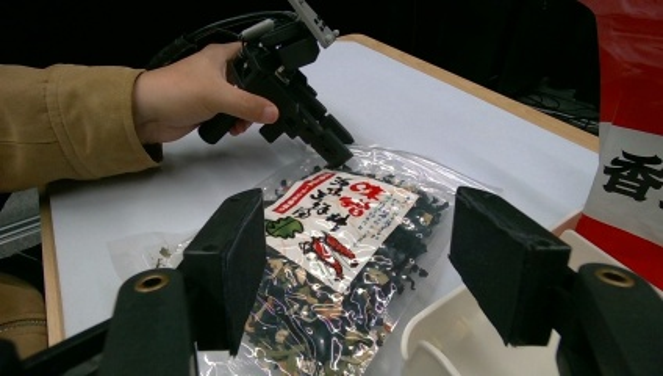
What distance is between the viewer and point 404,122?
0.424 meters

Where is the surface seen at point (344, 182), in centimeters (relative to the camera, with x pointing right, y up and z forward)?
(1.2, 0.5, 30.7)

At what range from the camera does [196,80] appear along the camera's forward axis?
29.5cm

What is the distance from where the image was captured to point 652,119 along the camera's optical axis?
0.591ft

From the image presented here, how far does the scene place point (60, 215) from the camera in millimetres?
307

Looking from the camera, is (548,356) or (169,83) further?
(169,83)

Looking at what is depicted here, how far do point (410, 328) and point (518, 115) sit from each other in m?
0.395

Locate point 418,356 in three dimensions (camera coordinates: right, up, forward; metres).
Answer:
(0.036, -0.069, 0.139)

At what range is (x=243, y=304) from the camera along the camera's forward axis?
3.09 inches

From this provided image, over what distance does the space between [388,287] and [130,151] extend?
257mm

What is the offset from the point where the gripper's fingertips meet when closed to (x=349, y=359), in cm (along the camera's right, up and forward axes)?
(0.2, -9.2, 8.3)

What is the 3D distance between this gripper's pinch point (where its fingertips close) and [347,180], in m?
0.197

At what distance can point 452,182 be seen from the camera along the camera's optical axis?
1.079 feet

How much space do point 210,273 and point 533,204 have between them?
0.330 m

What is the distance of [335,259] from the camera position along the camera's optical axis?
23.9 centimetres

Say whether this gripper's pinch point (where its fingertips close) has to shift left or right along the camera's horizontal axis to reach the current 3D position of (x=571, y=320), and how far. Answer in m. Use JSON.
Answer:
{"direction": "right", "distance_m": 0.038}

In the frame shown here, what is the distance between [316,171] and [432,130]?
169mm

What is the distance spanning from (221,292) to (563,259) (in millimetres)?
69

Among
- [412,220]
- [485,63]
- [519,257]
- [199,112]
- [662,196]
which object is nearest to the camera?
[519,257]

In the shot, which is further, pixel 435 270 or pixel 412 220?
pixel 412 220

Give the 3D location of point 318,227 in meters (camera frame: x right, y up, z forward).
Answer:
(-0.010, -0.030, 0.261)

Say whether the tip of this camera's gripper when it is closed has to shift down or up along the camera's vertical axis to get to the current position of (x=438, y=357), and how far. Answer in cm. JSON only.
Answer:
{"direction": "down", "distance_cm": 5.6}

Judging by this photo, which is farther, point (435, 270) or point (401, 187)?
point (401, 187)

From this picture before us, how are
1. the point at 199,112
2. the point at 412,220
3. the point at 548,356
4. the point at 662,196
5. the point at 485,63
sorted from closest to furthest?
the point at 662,196, the point at 548,356, the point at 412,220, the point at 199,112, the point at 485,63

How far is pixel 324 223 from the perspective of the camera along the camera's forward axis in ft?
0.869

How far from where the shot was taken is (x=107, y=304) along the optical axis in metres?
0.242

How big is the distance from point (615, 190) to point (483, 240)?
0.178 meters
